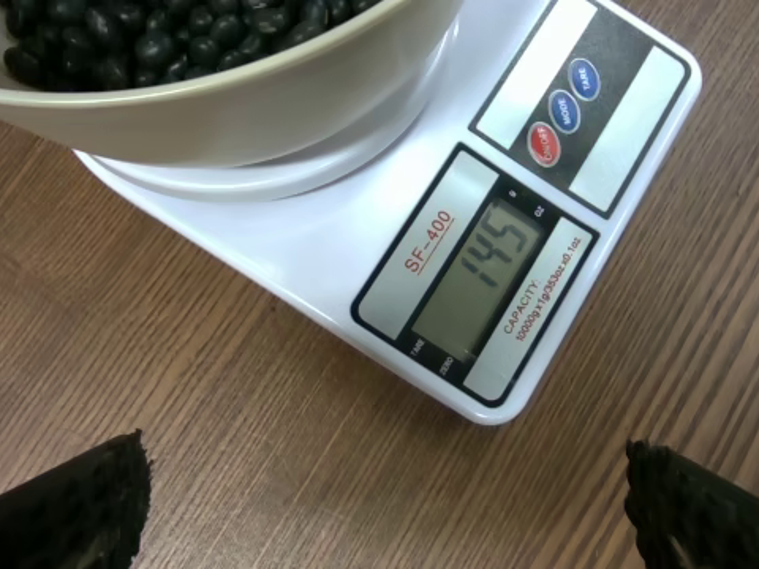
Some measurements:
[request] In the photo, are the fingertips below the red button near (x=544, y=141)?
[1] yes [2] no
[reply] 1
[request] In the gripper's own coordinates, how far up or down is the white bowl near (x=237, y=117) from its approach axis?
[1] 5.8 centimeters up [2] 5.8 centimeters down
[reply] 1
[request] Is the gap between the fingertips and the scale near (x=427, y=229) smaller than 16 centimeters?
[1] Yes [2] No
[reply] 1
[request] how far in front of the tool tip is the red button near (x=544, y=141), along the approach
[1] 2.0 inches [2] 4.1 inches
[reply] 2
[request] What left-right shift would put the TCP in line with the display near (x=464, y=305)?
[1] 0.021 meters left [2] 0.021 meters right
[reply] 2
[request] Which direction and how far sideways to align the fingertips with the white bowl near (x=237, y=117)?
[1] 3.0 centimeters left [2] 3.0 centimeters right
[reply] 1
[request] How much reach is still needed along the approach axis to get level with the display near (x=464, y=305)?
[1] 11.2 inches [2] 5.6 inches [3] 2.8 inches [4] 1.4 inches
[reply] 3
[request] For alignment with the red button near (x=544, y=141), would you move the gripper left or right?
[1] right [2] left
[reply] 1
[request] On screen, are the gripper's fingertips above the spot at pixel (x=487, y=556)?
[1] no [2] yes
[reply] 2
